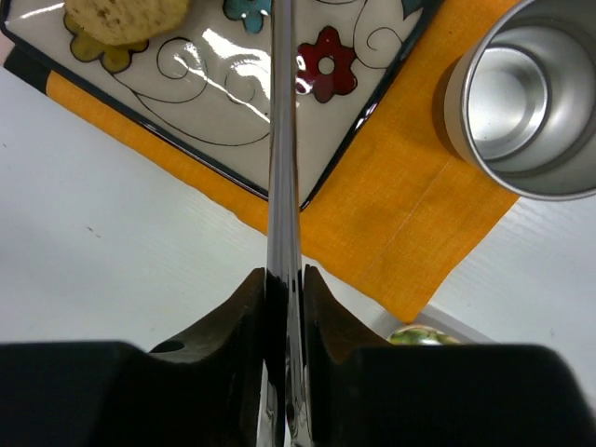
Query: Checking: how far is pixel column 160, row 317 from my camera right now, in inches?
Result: The distance from the camera to pixel column 160, row 317 is 11.0in.
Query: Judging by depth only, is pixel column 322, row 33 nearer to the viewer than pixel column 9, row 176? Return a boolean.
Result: True
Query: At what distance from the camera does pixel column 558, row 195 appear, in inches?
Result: The estimated depth of pixel column 558, row 195 from the camera is 5.6in.
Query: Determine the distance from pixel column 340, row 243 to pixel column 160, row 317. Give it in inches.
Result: As the crow flies, pixel column 340, row 243 to pixel column 160, row 317 is 6.0in.
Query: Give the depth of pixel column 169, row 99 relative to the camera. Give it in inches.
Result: From the viewpoint of this photo, pixel column 169, row 99 is 8.4in away.
